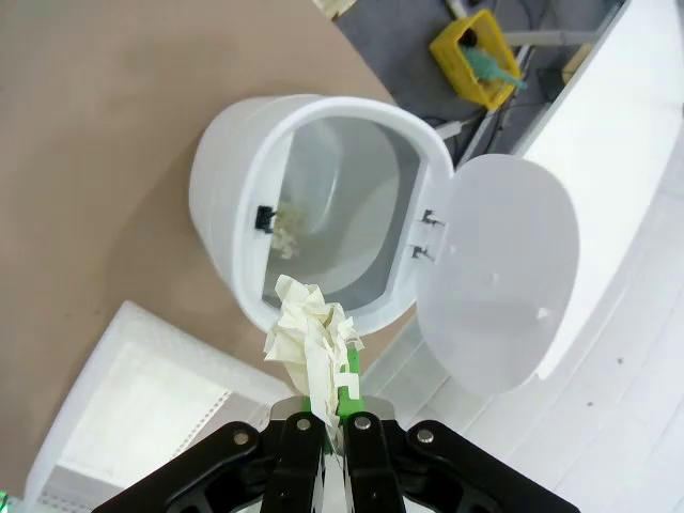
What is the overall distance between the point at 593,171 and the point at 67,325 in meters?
0.793

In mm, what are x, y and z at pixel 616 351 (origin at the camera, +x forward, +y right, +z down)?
(1021, 887, 275)

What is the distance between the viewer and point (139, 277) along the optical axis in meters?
0.278

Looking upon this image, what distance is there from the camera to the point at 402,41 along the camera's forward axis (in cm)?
125.6

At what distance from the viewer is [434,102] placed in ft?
4.700

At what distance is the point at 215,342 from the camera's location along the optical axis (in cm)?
33.6

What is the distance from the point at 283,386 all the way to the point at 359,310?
15.2 cm

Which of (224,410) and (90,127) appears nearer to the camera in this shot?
(90,127)

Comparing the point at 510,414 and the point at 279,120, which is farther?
the point at 510,414

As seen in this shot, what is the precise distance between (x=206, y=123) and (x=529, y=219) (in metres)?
0.228

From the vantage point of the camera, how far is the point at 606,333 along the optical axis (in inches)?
42.11

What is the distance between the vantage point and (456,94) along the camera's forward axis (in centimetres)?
147.4

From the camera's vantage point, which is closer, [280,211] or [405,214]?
[405,214]

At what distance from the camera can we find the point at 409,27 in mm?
1250

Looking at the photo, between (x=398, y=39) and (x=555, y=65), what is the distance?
1.130 meters

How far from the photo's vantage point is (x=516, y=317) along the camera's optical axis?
0.507 ft

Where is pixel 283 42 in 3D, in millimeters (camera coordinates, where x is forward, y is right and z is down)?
(265, -46, -174)
